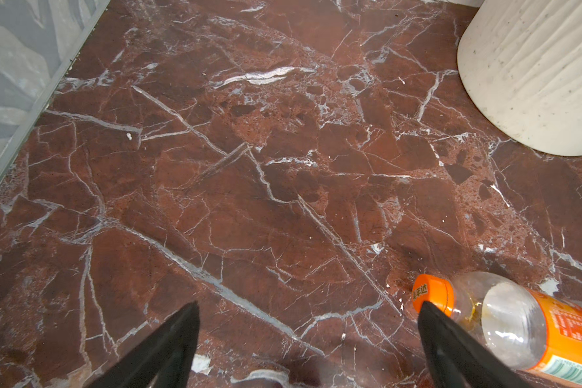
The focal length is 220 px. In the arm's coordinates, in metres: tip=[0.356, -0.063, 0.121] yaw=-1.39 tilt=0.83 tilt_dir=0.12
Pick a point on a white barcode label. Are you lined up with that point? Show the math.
White barcode label: pixel (561, 368)
Where the gripper would land if it went straight down: (297, 298)
Offset right in the picture ≈ 0.176 m
Offset up in the picture ≈ -0.037 m
Picture right, in the arm's axes = (cos(yaw), sin(yaw)) = (cos(-1.39), sin(-1.39)) = (0.180, -0.984)
Picture up, in the arm's axes = (-sin(yaw), cos(yaw)) = (0.984, 0.180)
Move = offset right × picture right + offset up × picture up = 0.176 × (0.180, -0.984) + (-0.037) × (0.984, 0.180) = (-0.005, -0.180) m
Target = tip + move = (0.356, -0.063) + (-0.005, -0.180) = (0.351, -0.243) m
Distance to move = √((-0.005)² + (-0.180)²) = 0.180 m
Lined up (within 0.02 m)? 0.180 ≥ 0.02, so no
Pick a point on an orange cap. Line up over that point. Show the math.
Orange cap: pixel (432, 288)
Where the gripper would land if it went straight down: (297, 298)
Offset right in the picture ≈ 0.102 m
Offset up in the picture ≈ 0.009 m
Picture right, in the arm's axes = (cos(yaw), sin(yaw)) = (cos(-1.39), sin(-1.39)) = (0.180, -0.984)
Picture up, in the arm's axes = (-sin(yaw), cos(yaw)) = (0.984, 0.180)
Move = offset right × picture right + offset up × picture up = 0.102 × (0.180, -0.984) + 0.009 × (0.984, 0.180) = (0.027, -0.099) m
Target = tip + move = (0.356, -0.063) + (0.027, -0.099) = (0.383, -0.162) m
Distance to move = √(0.027² + (-0.099)²) = 0.103 m
Lined up to begin with (within 0.02 m)? 0.103 ≥ 0.02, so no
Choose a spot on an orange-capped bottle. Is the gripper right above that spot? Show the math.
Orange-capped bottle: pixel (552, 338)
Where the gripper would land if it went straight down: (297, 298)
Offset right in the picture ≈ 0.169 m
Offset up in the picture ≈ -0.020 m
Picture right, in the arm's axes = (cos(yaw), sin(yaw)) = (cos(-1.39), sin(-1.39)) = (0.180, -0.984)
Picture up, in the arm's axes = (-sin(yaw), cos(yaw)) = (0.984, 0.180)
Move = offset right × picture right + offset up × picture up = 0.169 × (0.180, -0.984) + (-0.020) × (0.984, 0.180) = (0.011, -0.170) m
Target = tip + move = (0.356, -0.063) + (0.011, -0.170) = (0.367, -0.233) m
Distance to move = √(0.011² + (-0.170)²) = 0.170 m
Lined up (within 0.02 m)? 0.170 ≥ 0.02, so no
